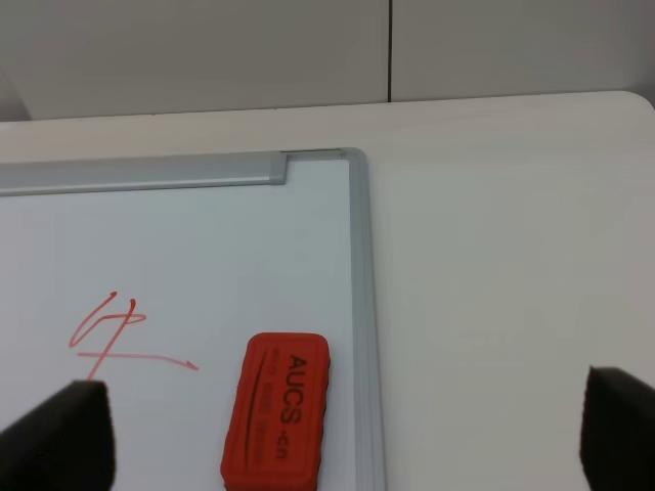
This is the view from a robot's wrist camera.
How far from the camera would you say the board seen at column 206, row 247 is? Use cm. roughly 52.0 centimetres
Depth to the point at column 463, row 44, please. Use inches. roughly 23.9 inches
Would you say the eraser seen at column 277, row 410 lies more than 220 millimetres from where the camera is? yes
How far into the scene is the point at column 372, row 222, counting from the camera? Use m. roughly 0.531 metres
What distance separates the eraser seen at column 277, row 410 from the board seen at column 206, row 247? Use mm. roughly 183 millimetres
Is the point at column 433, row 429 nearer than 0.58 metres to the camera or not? yes
